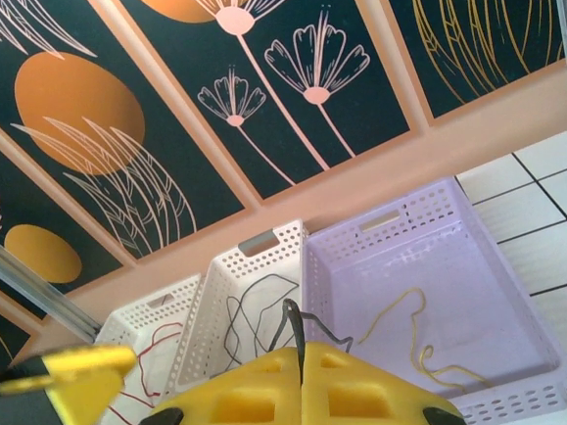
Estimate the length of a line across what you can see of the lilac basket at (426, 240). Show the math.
Real span ≈ 33.4 cm
Opposite edges: (360, 214), (494, 424)
Apparent span = √((494 − 360)² + (424 − 214)²) = 249 px
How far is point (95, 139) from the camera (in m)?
0.718
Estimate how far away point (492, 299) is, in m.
0.482
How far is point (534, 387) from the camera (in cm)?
32.1
